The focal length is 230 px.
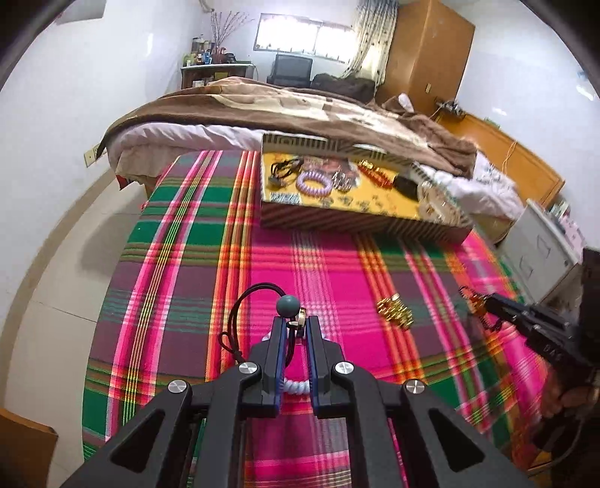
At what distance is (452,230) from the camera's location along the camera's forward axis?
28.2 cm

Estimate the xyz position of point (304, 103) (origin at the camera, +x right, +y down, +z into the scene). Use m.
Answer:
(0.034, -0.798, 0.960)

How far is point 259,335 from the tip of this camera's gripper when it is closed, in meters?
0.049

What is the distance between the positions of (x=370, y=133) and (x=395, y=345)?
945 mm

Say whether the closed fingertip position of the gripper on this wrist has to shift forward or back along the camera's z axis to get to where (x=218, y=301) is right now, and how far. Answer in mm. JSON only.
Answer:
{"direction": "forward", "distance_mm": 47}

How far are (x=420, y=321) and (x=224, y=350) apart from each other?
178 mm

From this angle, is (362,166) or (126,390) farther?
(362,166)

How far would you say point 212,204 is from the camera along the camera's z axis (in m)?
0.260

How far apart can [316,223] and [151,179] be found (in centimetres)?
62.5

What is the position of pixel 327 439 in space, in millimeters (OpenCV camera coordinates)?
(20, 117, 119)

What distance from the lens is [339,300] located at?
0.200 m

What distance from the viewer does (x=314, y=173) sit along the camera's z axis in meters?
0.326

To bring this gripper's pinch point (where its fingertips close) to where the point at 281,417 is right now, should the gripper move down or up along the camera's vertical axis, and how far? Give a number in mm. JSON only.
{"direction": "down", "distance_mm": 67}

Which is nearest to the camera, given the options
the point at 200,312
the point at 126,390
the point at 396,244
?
the point at 126,390

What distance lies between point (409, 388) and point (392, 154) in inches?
19.01

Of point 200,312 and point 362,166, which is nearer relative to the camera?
point 200,312

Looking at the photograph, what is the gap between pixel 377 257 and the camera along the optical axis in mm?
247

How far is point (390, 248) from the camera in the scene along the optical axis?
0.862 ft

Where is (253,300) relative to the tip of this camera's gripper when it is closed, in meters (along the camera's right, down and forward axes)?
(-0.036, -0.004, 0.055)

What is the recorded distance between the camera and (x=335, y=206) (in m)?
0.294

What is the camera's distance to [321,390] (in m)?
0.068

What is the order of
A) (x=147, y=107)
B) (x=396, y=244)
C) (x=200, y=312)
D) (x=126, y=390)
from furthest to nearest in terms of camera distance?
(x=147, y=107)
(x=396, y=244)
(x=200, y=312)
(x=126, y=390)

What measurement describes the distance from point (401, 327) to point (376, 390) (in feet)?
0.487

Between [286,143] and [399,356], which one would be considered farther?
[286,143]

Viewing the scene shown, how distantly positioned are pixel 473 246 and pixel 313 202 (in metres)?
0.291

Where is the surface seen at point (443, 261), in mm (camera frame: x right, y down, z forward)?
(198, -2, 269)

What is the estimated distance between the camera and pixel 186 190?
27.2 centimetres
